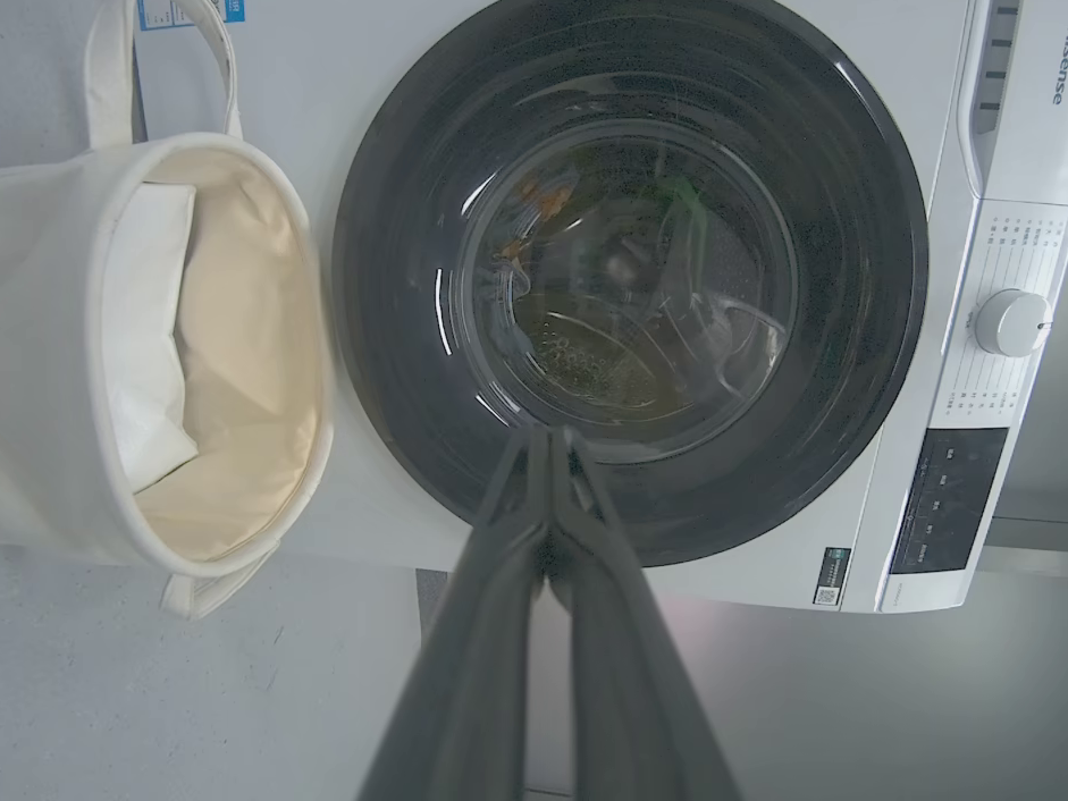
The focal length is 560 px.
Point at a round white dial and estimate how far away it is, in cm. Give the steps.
Location: (1011, 323)
Endpoints: (1000, 354), (1016, 288)
Size in pixels = √((1016 − 1000)² + (354 − 288)²) = 68 px
Actual size ≈ 5.6 cm
Distance from the camera = focal length × actual size / size in pixels = 560 × 5.6 / 68 = 46.1 cm
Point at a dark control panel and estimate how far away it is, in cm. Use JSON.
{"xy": [945, 500], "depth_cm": 52.2}
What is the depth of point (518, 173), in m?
0.489
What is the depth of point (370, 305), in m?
0.481
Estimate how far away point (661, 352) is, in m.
0.520
